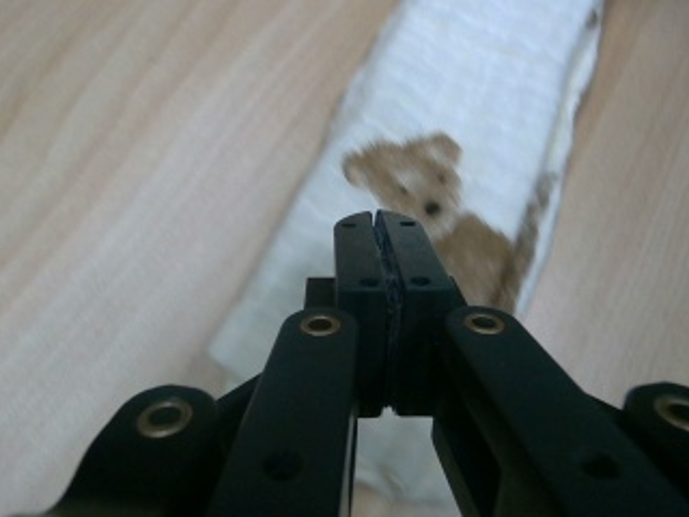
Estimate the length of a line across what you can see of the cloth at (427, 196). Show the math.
Actual span ≈ 8.4 cm
Edges: (326, 142), (543, 259)
Apparent span = √((543 - 326)² + (259 - 142)²) = 247 px
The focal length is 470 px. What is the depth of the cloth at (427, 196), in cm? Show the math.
Depth = focal length × actual span / apparent span = 470 × 8.4 / 247 = 16.0 cm
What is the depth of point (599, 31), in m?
0.20
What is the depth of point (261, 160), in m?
0.16
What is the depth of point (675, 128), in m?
0.18
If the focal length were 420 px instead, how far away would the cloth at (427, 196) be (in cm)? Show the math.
Depth = focal length × actual span / apparent span = 420 × 8.4 / 247 = 14.3 cm
